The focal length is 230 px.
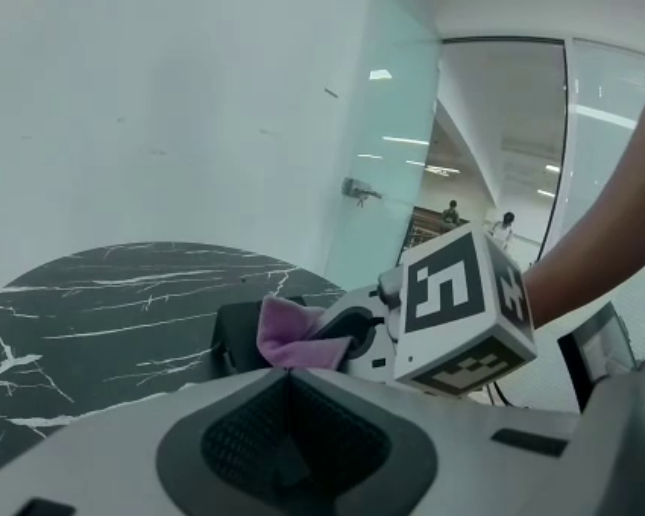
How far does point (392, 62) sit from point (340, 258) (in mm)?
1132

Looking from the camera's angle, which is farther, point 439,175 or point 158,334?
point 439,175

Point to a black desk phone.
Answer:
[240, 334]

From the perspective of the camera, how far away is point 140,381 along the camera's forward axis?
0.198 metres

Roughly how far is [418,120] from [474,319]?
1.615 metres

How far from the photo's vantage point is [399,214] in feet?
4.862

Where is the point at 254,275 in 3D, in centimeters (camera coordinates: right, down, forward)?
(-17.8, 4.6, 57.7)

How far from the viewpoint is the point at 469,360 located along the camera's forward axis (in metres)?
0.104

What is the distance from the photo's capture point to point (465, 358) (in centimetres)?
10.3

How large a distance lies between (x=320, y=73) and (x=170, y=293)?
3.290 feet

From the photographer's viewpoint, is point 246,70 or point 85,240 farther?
point 246,70

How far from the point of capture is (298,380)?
0.093m

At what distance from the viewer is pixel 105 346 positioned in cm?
21.4

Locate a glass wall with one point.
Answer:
(395, 147)

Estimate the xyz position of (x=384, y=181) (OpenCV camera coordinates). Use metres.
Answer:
(0.360, -0.434, 1.273)

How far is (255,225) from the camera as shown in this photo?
848 mm

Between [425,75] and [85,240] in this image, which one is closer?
[85,240]

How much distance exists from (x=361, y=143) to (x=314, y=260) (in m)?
0.630

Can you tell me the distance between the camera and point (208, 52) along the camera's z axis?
52.0 centimetres

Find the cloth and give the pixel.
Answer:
(292, 330)
